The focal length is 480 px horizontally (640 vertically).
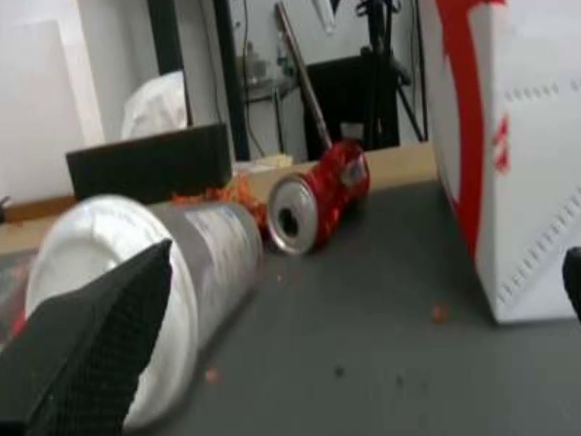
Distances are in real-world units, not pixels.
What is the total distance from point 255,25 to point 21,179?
2115mm

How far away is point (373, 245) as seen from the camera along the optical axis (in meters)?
0.41

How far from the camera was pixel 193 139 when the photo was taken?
73.8 cm

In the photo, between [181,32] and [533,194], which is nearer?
[533,194]

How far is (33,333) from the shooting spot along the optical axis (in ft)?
0.30

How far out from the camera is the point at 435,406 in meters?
0.22

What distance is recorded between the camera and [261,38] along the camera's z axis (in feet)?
9.17

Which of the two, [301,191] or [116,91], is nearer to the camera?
[301,191]

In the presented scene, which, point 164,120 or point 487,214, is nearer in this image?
point 487,214

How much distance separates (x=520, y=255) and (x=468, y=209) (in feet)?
0.18

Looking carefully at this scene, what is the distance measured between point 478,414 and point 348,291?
5.83 inches

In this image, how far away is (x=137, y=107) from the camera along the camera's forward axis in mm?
787

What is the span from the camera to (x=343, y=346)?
11.13 inches

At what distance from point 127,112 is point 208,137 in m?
0.17

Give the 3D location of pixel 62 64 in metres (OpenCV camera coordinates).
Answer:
(-0.368, -0.186, 0.796)

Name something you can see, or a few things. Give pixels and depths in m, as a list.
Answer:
- grey cup [215,259]: 0.323 m

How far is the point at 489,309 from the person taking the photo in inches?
11.01

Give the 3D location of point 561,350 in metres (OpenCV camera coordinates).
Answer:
(0.139, 0.051, 0.230)
